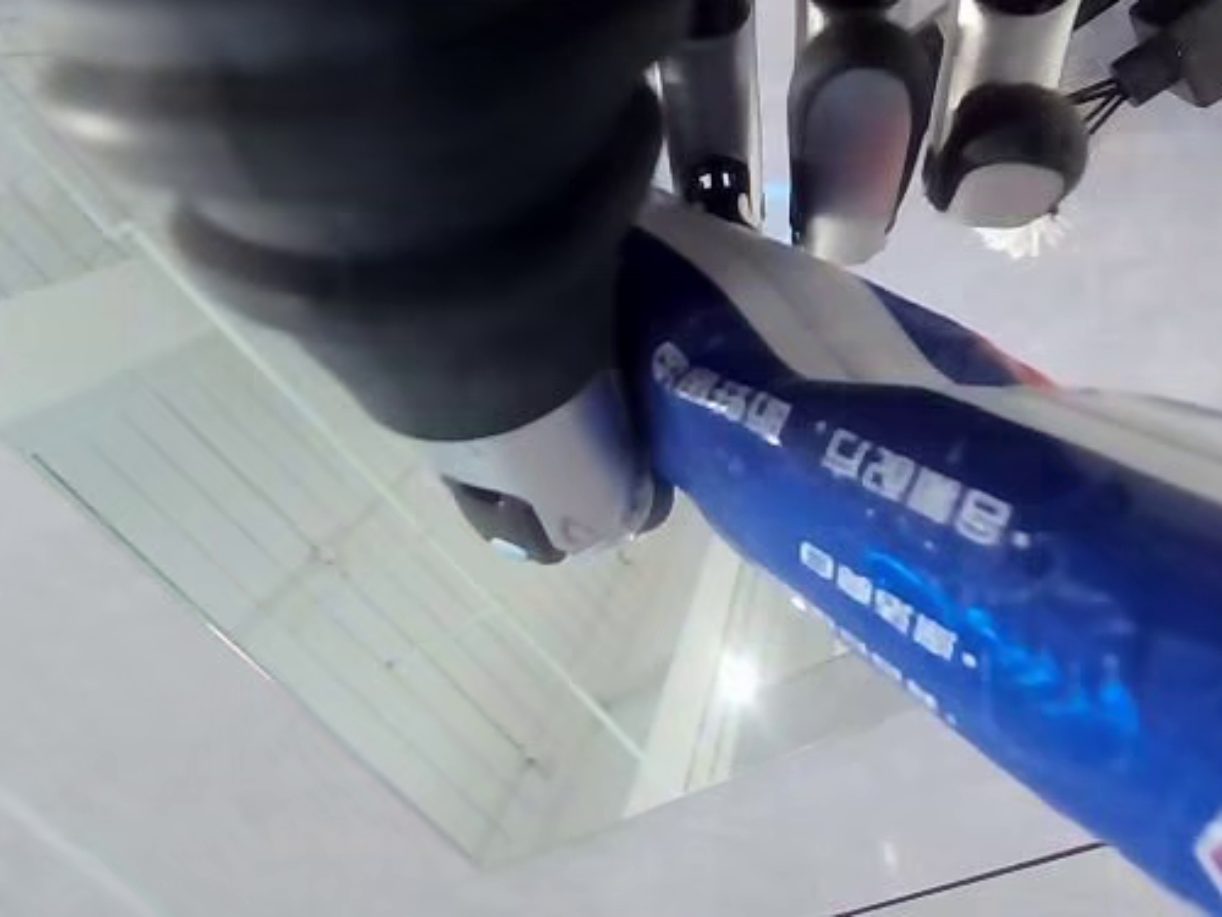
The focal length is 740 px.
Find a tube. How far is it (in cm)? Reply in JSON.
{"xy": [1000, 566], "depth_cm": 6.3}
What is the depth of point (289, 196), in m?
0.059
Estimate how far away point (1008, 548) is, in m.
0.062
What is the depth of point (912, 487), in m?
0.069
